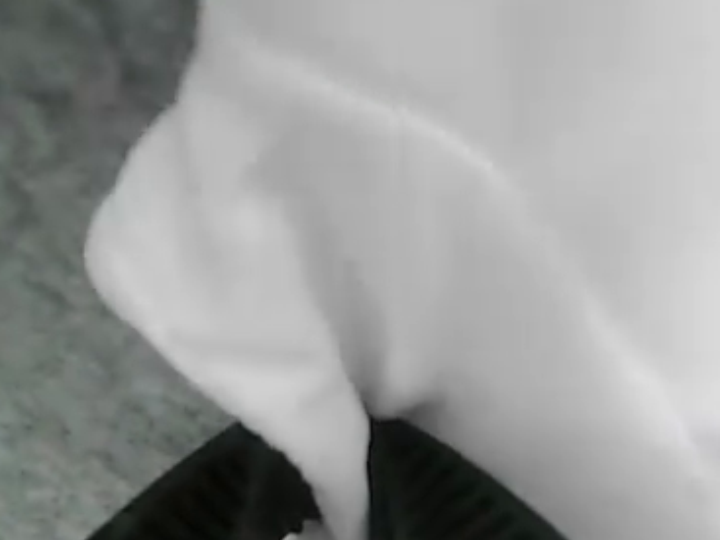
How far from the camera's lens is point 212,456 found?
0.11 metres

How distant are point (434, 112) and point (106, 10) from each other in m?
0.03

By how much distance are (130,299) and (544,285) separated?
0.05 meters

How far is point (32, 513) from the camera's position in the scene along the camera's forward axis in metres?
0.15

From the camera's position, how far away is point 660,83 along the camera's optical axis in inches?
2.83

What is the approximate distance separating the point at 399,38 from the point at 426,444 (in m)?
0.06

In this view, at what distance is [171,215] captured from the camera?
0.304ft

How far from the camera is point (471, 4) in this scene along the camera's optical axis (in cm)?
7.2

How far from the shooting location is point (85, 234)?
99 millimetres

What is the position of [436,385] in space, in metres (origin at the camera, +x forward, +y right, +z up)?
(0.104, 0.009, -0.014)

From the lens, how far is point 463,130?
7.9 centimetres

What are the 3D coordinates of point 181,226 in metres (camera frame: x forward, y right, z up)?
(0.093, -0.019, 0.004)

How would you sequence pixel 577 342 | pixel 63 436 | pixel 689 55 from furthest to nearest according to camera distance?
pixel 63 436, pixel 577 342, pixel 689 55

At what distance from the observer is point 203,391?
11.0cm

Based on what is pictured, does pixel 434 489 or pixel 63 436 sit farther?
pixel 63 436

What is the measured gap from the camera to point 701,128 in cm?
7.3

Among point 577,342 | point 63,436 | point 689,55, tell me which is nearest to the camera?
point 689,55

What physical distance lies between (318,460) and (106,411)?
1.20 inches

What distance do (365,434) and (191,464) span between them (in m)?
0.02

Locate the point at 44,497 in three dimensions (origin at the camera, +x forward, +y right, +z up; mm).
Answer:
(142, -50, -36)

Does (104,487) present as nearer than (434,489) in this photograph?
No

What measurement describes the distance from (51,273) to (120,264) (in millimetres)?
12
